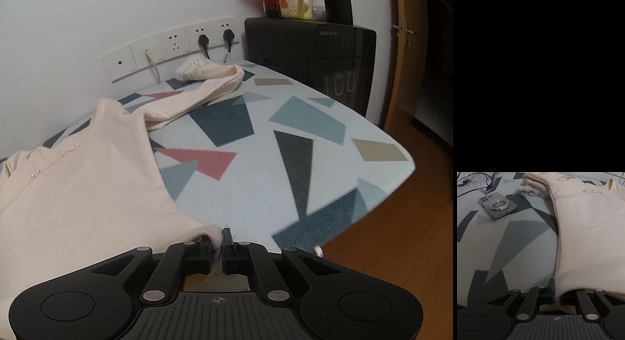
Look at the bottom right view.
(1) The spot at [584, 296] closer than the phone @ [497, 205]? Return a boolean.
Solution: True
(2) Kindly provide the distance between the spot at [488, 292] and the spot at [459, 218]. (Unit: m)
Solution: 0.229 m.
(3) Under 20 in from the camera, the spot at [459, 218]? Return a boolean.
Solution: True
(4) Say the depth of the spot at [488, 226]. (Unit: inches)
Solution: 10.0 in.
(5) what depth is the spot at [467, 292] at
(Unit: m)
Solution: 0.163 m.
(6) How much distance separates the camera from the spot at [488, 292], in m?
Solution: 0.166 m.
